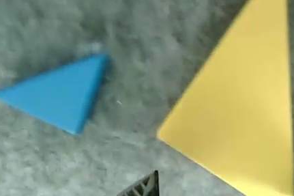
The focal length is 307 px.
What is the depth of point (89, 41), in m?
0.12
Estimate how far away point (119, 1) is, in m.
0.11
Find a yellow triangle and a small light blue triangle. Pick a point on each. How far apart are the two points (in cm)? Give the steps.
Yellow triangle: pixel (248, 114), depth ≈ 12.0 cm
Small light blue triangle: pixel (60, 97), depth ≈ 12.0 cm
Gap across the image ≈ 7.3 cm
Depth gap = 12.0 - 12.0 = 0.0 cm
Straight-line distance = sqrt(gap across the image^2 + depth gap^2) = sqrt(7.3^2 + 0.0^2) = 7.3 cm
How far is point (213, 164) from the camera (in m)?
0.13
